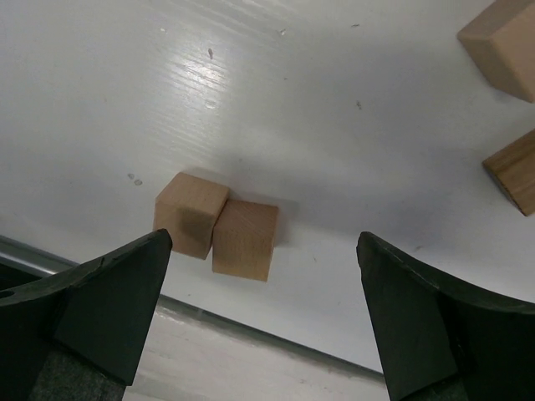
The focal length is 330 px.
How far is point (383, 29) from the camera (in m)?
0.135
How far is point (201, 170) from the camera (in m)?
0.178
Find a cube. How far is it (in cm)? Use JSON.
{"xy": [498, 39], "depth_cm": 10.7}
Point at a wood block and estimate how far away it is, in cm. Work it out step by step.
Pixel: (190, 204)
Opposite edges: (174, 251), (198, 178)
Size in pixels = √((198 − 174)² + (251 − 178)²) = 77 px
True size ≈ 4.1 cm
Distance = focal length × true size / size in pixels = 330 × 4.1 / 77 = 17.6 cm
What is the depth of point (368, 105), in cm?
15.1
